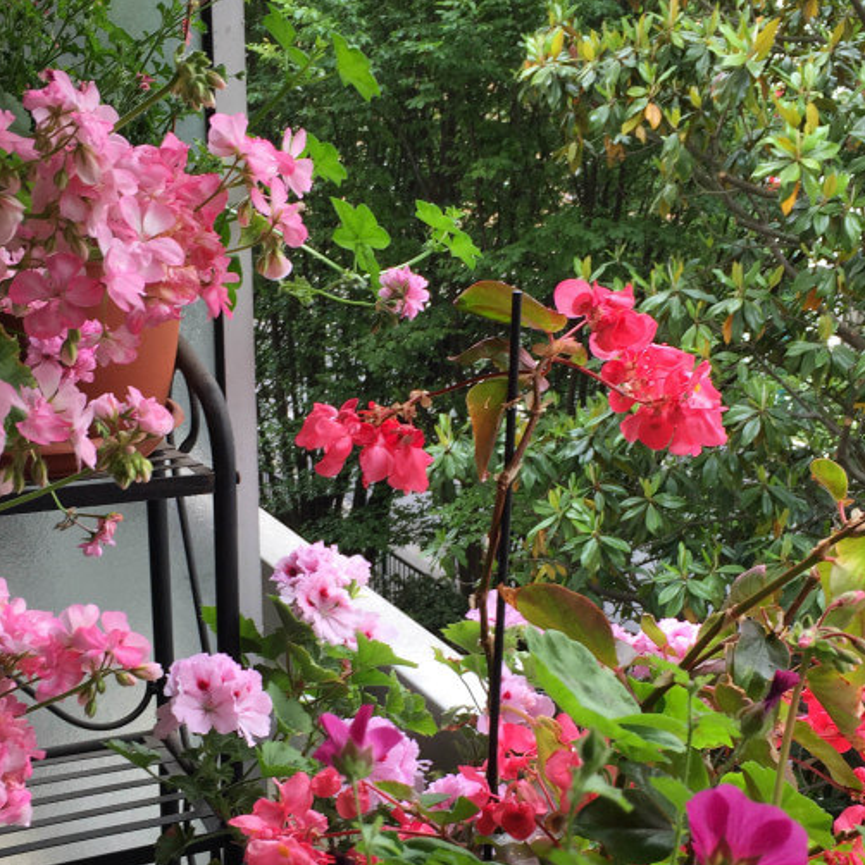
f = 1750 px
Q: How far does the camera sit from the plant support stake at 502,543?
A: 107.1 centimetres
